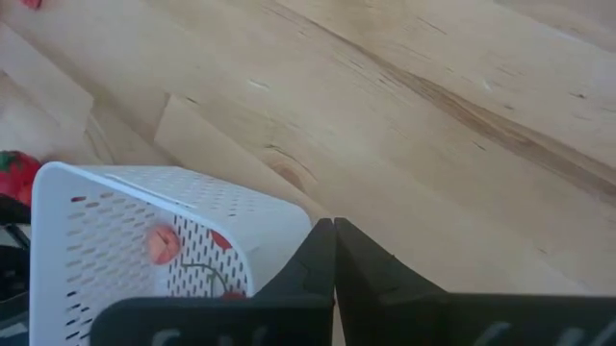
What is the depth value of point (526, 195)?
The z-distance from the camera to point (526, 195) is 16 centimetres.
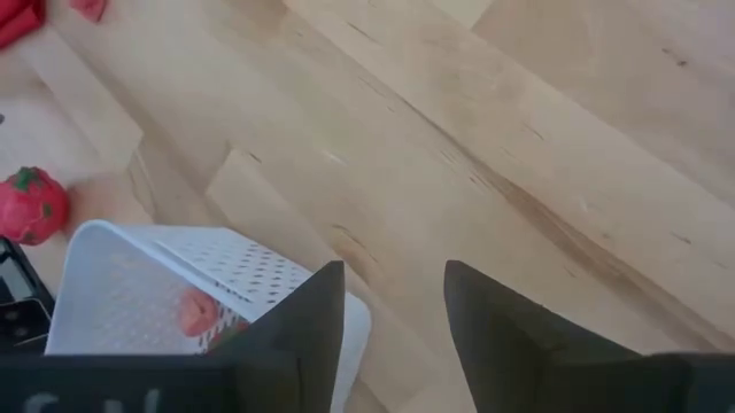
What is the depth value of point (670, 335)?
The z-distance from the camera to point (670, 335) is 16 centimetres.
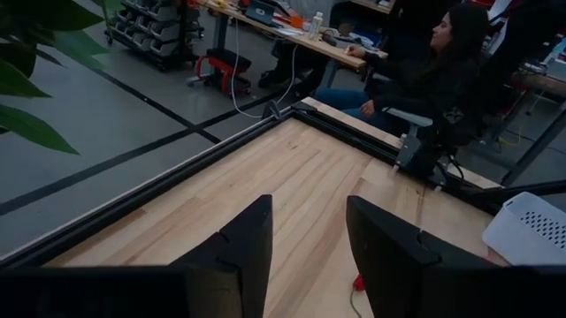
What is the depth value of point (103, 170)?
The z-distance from the camera to point (103, 170) is 163 centimetres.
